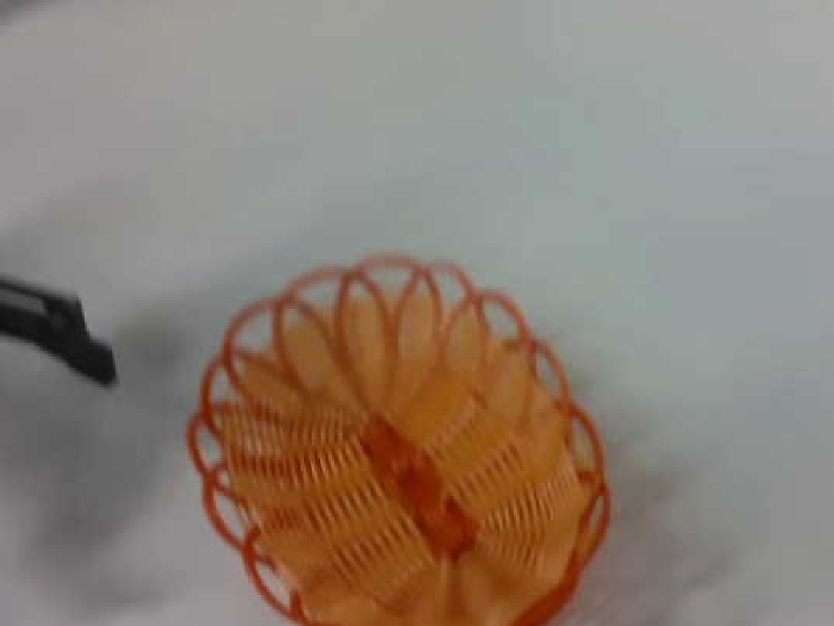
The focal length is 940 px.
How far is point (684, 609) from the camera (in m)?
0.303
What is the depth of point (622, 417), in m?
0.353
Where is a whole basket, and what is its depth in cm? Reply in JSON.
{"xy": [401, 455], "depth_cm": 35.4}
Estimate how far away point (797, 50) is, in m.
0.458
